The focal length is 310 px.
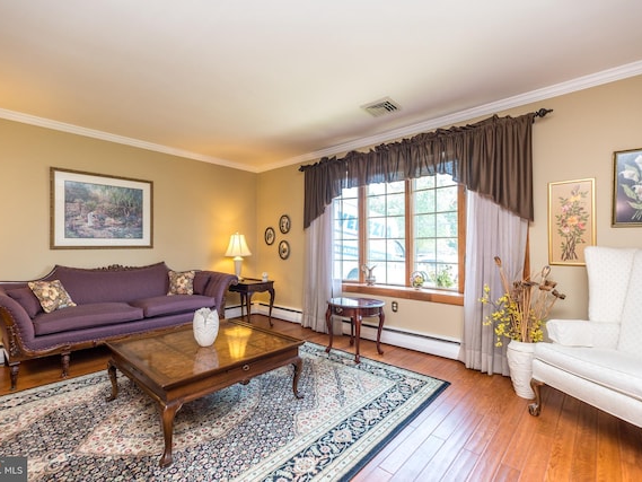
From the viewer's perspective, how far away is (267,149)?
4556 mm

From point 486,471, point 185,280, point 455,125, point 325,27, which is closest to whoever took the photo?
point 486,471

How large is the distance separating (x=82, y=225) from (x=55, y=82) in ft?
5.55

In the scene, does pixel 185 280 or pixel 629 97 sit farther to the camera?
pixel 185 280

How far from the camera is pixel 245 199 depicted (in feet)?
17.7

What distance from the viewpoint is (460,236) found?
3.47 metres

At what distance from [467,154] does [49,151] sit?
181 inches

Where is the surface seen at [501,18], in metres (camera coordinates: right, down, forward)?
(1.12, -1.39, 1.99)

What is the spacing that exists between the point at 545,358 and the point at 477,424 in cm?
67

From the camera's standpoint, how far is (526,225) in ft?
9.76

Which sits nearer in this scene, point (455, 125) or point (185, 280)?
point (455, 125)

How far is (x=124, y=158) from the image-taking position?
403cm

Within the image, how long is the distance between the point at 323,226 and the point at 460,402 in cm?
269

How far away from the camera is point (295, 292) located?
16.4 ft

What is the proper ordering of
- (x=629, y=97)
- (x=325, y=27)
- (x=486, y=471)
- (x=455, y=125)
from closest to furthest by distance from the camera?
(x=486, y=471)
(x=325, y=27)
(x=629, y=97)
(x=455, y=125)

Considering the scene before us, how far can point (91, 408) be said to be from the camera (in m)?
2.22

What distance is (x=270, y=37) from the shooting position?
212 cm

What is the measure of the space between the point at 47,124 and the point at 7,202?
96cm

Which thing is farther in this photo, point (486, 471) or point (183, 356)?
point (183, 356)

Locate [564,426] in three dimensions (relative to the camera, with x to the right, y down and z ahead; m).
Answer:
(1.64, 1.25, 2.17)

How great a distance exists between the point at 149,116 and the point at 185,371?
111 inches

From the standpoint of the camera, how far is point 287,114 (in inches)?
133

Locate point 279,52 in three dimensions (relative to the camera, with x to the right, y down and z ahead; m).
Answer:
(-0.31, -1.38, 2.28)
